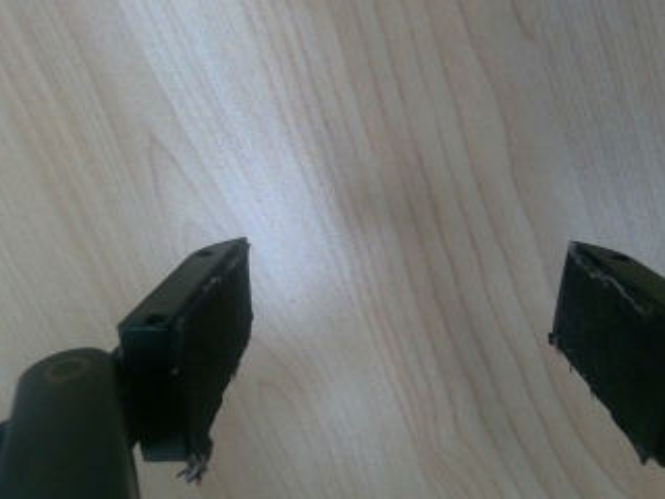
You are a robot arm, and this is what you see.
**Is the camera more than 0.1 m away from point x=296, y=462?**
yes

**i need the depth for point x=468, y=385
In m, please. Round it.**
approximately 0.17 m

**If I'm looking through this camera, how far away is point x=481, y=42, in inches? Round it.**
approximately 6 in

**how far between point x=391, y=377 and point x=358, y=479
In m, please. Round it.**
approximately 0.05 m

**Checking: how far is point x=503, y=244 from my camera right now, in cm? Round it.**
approximately 15 cm

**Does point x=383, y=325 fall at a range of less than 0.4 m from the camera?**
yes

